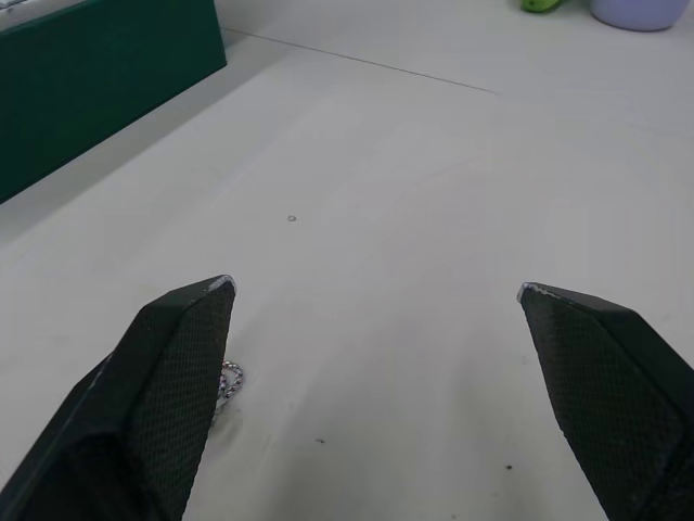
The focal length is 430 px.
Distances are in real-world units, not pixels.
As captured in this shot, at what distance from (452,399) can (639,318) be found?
2.41 inches

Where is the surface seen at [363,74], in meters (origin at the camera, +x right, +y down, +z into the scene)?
(0.010, -0.111, 0.254)

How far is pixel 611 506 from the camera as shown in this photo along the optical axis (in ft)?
0.230

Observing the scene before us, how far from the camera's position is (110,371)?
0.061 meters

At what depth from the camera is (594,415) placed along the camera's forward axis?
0.074 m

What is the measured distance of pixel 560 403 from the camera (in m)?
0.085

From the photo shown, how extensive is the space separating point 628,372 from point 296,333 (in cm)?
9.5

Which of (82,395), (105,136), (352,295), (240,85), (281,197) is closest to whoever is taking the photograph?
(82,395)

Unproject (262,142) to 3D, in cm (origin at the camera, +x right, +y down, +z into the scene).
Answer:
(-4.1, -5.7, 21.0)

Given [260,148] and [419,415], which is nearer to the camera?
[419,415]

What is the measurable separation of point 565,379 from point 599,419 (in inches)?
0.45

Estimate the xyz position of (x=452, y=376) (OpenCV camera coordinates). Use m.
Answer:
(0.032, 0.035, 0.127)

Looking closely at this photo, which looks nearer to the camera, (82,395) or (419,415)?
(82,395)

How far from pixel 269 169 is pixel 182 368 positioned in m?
0.138

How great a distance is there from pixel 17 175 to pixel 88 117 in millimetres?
41

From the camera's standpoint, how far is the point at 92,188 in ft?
0.612

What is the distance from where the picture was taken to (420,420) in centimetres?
12.0

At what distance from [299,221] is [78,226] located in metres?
0.089

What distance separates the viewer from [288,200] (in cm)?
18.1

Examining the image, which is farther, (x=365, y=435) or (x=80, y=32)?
(x=80, y=32)

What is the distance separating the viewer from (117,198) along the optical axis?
182 millimetres

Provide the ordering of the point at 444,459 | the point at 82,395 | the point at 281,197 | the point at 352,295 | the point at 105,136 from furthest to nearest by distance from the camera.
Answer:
1. the point at 105,136
2. the point at 281,197
3. the point at 352,295
4. the point at 444,459
5. the point at 82,395

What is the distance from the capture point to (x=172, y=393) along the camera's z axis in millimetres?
66
